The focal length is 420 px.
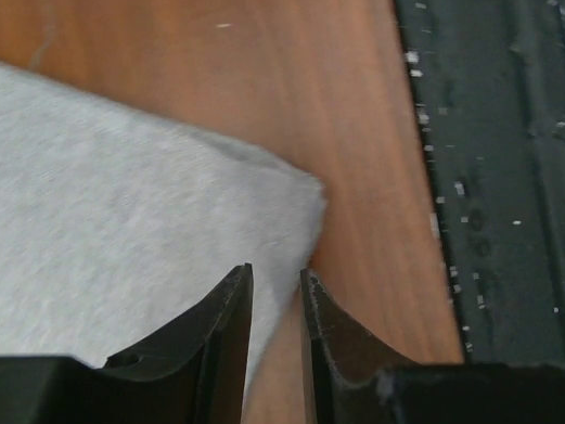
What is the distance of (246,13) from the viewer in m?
0.180

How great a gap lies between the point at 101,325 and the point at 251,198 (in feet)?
0.307

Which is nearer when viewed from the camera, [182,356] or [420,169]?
[182,356]

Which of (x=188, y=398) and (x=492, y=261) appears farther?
(x=492, y=261)

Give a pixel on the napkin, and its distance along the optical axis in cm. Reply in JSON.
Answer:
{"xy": [86, 228], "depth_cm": 19.7}

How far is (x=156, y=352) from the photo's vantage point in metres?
0.078

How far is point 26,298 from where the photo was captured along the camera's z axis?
205mm

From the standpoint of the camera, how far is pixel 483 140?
0.171m

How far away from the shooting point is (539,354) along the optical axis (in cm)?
17.6

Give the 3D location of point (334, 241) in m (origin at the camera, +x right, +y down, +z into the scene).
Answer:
(0.023, 0.013, 0.186)

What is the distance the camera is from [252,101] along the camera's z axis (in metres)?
0.184

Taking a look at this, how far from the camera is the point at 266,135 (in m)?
0.184

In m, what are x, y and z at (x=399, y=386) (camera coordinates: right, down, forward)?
(0.010, 0.015, 0.035)

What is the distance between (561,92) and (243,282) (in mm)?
145

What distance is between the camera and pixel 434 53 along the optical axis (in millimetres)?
170

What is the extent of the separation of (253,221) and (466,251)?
3.65 inches

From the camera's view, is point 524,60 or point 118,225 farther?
point 118,225

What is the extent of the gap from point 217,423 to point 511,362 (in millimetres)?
145
